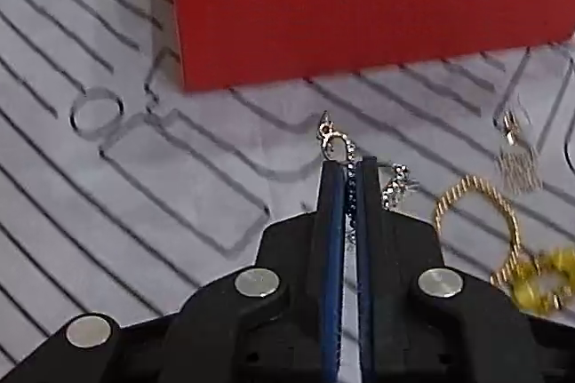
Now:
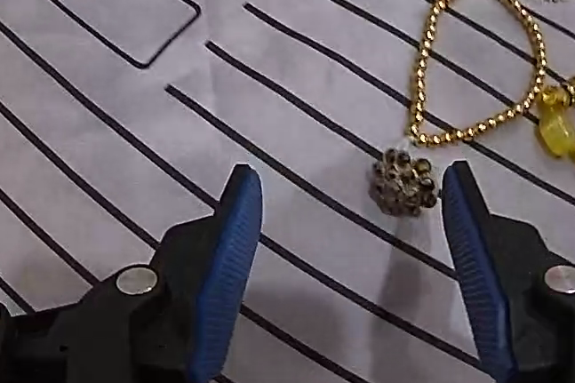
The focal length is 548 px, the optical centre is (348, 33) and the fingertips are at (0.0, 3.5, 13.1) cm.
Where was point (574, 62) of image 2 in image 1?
[541, 239]
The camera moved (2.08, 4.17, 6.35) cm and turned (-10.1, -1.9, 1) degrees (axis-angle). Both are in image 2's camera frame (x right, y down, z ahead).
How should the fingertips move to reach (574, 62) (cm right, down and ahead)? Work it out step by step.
Same point in image 1: (541, 239)
Lens distortion: too large to triangulate
Depth by eye ≈ 17.2 cm
Right of the camera ≈ 7.5 cm
Down from the camera ≈ 1.0 cm
Offset = (right, down, depth) − fingertips = (7.5, 1.0, 17.2) − (0.0, 3.5, 13.1) = (7.5, -2.5, 4.1) cm
Would the fingertips close on that exact spot? no
